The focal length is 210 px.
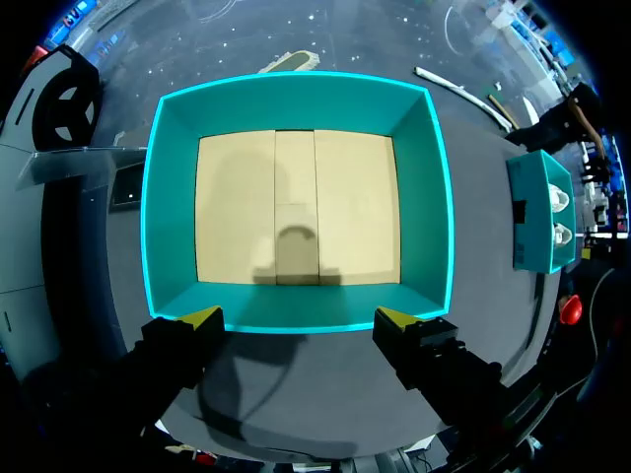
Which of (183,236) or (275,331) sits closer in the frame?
(275,331)

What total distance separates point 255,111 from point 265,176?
0.355 feet

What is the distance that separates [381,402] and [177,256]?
20.45 inches

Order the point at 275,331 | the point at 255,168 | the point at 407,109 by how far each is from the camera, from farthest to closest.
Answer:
1. the point at 255,168
2. the point at 407,109
3. the point at 275,331

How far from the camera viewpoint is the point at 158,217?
8.79 inches

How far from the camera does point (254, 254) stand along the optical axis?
1.077 feet

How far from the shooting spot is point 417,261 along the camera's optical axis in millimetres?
282

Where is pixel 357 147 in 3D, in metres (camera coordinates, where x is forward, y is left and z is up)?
(0.332, -0.087, 0.151)

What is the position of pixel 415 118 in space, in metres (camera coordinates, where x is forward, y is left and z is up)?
(0.240, -0.158, 0.169)

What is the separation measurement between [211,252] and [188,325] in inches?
10.93

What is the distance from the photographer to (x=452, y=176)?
0.345 meters

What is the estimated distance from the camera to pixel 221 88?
0.204 meters

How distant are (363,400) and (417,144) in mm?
513

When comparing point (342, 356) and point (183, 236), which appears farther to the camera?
point (342, 356)

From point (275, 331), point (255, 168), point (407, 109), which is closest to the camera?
point (275, 331)

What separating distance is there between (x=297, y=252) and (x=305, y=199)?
8.6 centimetres

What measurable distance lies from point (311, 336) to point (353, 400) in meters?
0.208

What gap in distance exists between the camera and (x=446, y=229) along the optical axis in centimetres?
20.8

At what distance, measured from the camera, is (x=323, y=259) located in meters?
0.332

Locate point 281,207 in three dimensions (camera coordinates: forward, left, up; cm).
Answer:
(33.0, 4.0, 4.4)

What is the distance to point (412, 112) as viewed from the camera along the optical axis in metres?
0.242

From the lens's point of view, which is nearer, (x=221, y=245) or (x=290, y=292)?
(x=290, y=292)

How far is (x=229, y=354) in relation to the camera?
33.8 centimetres
